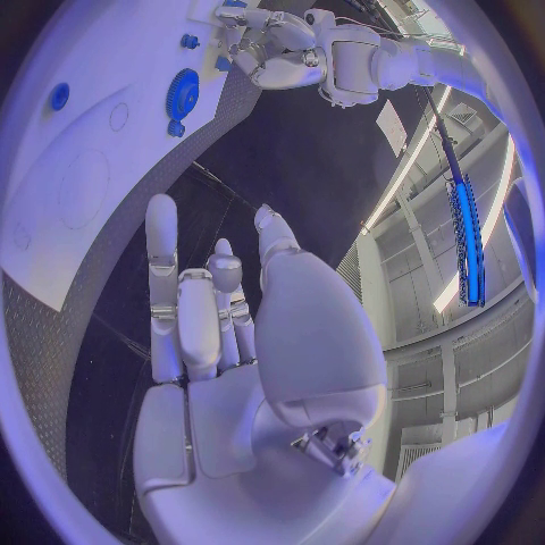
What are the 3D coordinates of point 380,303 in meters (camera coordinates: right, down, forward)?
(1.675, 0.376, 1.885)

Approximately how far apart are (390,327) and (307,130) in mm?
2413

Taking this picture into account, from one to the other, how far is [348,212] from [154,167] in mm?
1152

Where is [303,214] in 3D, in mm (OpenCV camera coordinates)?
(246, -318, 1002)

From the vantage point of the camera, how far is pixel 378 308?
179.7 cm

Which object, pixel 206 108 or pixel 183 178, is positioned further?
pixel 183 178

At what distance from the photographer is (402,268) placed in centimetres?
223.3

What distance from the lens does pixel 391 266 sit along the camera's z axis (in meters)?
2.464

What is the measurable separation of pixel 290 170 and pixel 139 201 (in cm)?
87.3

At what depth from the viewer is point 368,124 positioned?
0.705 m

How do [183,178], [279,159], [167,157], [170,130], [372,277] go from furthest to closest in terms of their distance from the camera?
1. [372,277]
2. [279,159]
3. [183,178]
4. [167,157]
5. [170,130]

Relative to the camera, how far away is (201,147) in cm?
30.8

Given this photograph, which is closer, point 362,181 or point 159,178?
point 159,178

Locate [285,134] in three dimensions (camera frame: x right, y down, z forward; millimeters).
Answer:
(105, -651, 762)

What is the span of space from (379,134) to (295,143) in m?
0.632

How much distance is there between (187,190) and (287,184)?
59.4 cm

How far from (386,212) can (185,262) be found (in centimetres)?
350.6

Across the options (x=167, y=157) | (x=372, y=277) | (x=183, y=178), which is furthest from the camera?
(x=372, y=277)

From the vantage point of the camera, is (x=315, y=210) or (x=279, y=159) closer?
(x=279, y=159)

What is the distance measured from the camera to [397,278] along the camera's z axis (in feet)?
7.554

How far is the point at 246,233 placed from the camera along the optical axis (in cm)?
86.1

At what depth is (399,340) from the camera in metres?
1.754

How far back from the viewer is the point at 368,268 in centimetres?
197.3
